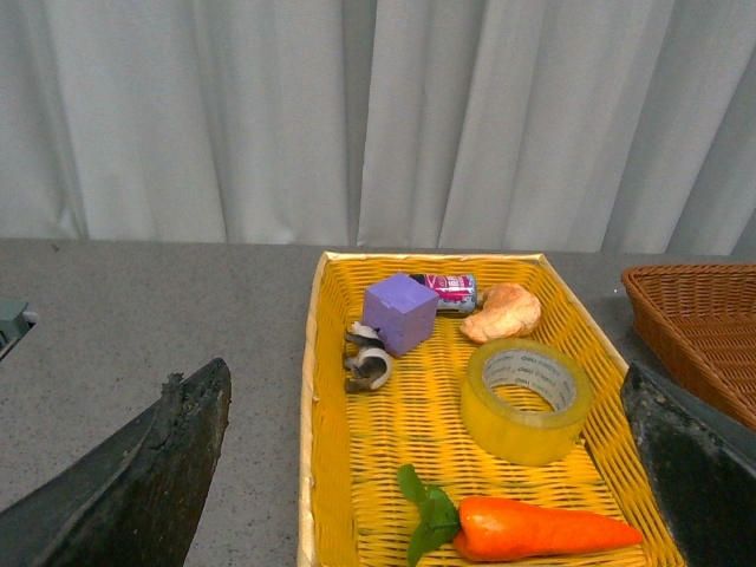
**how much further forward from fingertips to the yellow basket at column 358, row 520
Reply in plain English.**
136 mm along the approach axis.

**In the camera's picture, would you move the gripper up or down to point at the yellow basket? Reply in plain English.**
Head down to aim at the yellow basket.

**how to center the jaws on the tape? left or right, up or down, how much
Reply in plain English.**
111 mm right and 228 mm down, roughly.

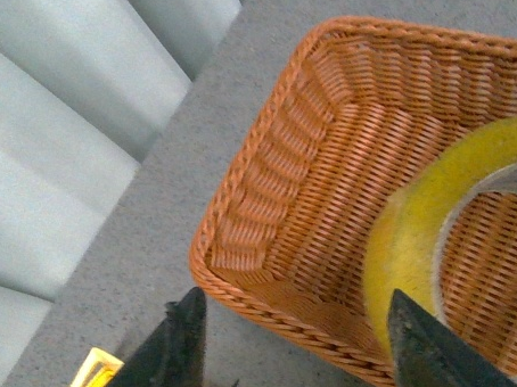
**how much further forward from fingertips to the brown basket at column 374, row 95
Reply in plain English.**
311 mm along the approach axis.

**In the camera's picture, would you move the gripper up or down to point at the tape? Reply in plain English.**
Head up to aim at the tape.

